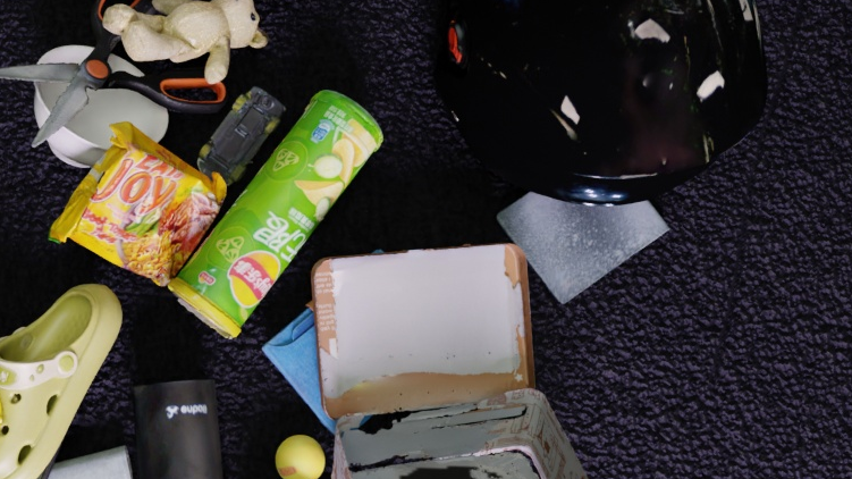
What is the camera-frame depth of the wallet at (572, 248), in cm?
90.2
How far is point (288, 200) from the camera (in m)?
0.83
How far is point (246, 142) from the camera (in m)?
0.88
